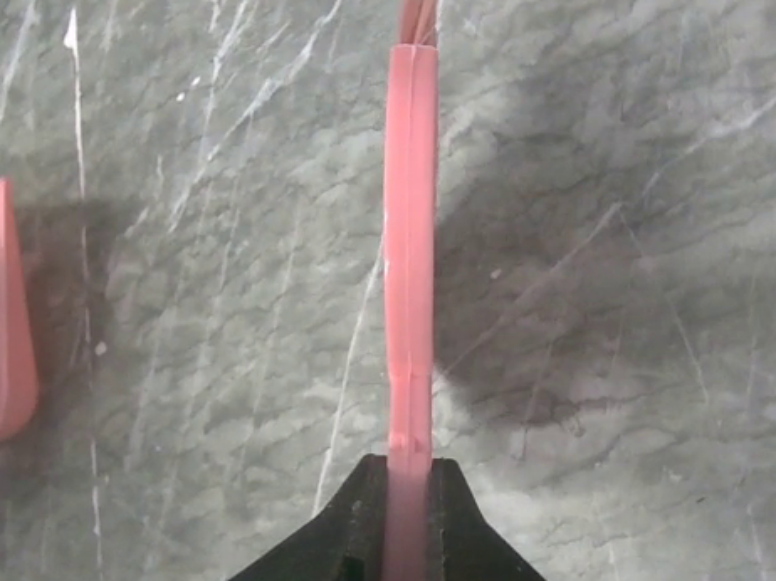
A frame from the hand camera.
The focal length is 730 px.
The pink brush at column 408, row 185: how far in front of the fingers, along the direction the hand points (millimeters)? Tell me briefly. 36 mm more.
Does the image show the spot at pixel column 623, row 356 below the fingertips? No.
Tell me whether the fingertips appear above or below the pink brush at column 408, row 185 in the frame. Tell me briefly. The fingertips appear below the pink brush at column 408, row 185 in the frame.
